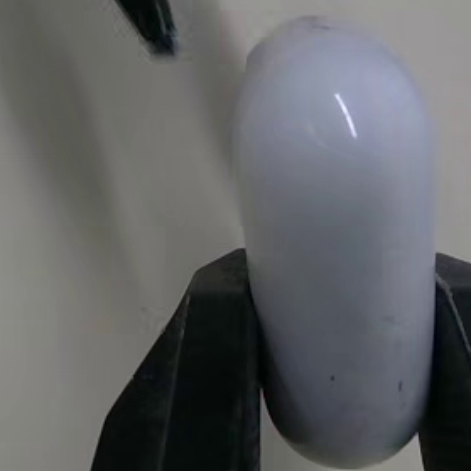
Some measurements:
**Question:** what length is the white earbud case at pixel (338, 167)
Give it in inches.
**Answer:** 2.0 inches

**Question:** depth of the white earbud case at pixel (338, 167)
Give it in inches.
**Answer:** 2.5 inches

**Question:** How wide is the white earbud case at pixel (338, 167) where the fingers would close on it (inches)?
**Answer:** 0.8 inches

